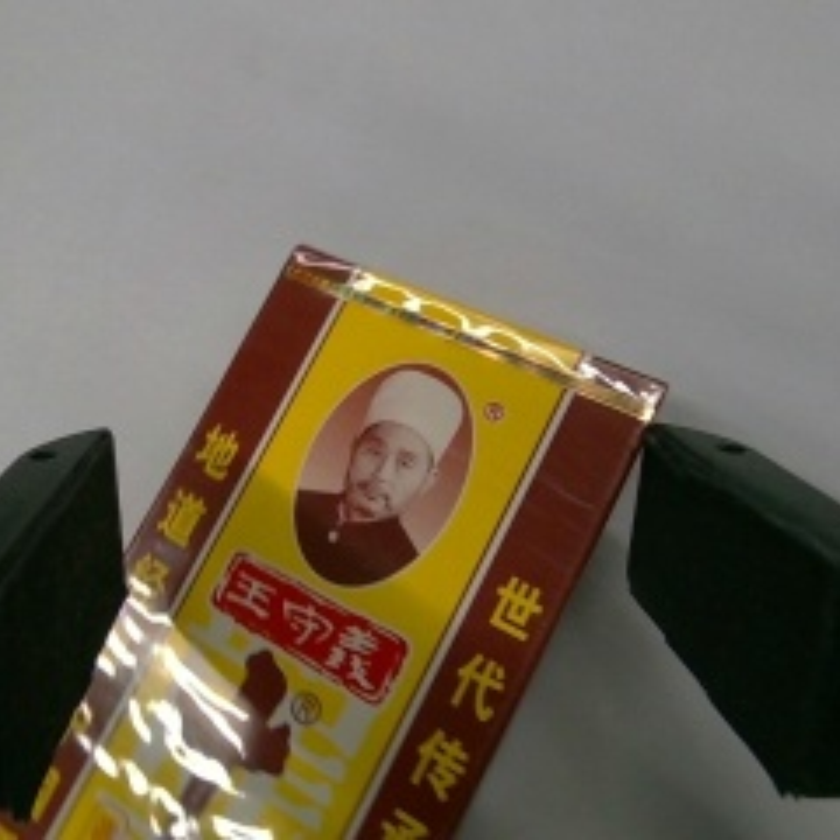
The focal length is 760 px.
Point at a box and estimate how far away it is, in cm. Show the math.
Location: (344, 666)
Edge pixels: (145, 523), (511, 706)
Span in the image = √((511 − 145)² + (706 − 523)²) = 409 px
Actual span ≈ 5.3 cm
Distance from the camera = focal length × actual span ÷ span in the image = 760 × 5.3 ÷ 409 = 9.8 cm
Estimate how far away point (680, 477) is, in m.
0.083
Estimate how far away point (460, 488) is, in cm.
10.1
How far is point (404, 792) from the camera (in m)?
0.094
